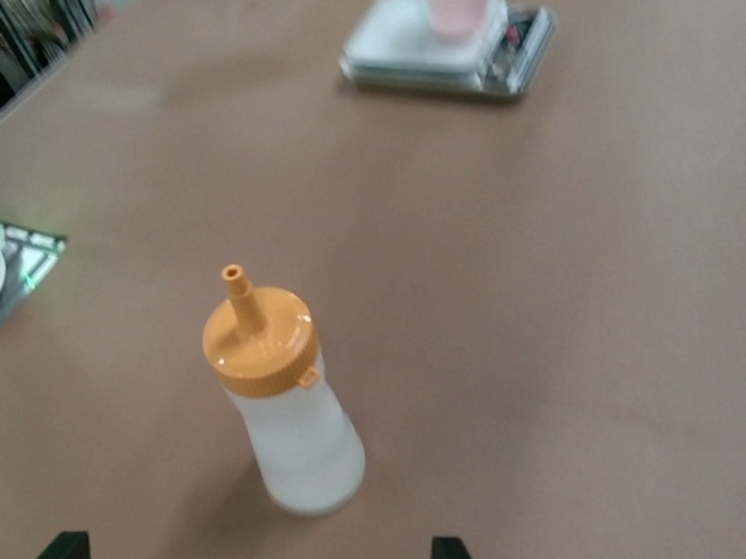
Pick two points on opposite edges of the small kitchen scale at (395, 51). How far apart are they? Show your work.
Real size ≈ 20.2 cm
Opposite edges: (356, 30), (545, 50)
Size in pixels = √((545 − 356)² + (50 − 30)²) = 190 px
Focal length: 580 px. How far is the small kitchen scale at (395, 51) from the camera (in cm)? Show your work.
Depth = focal length × real size ÷ size in pixels = 580 × 20.2 ÷ 190 = 61.7 cm
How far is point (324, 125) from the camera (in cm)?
61.6
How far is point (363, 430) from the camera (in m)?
0.406
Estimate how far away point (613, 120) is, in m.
0.537
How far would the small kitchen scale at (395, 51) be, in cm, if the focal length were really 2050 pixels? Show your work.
Depth = focal length × real size ÷ size in pixels = 2050 × 20.2 ÷ 190 = 217.9 cm
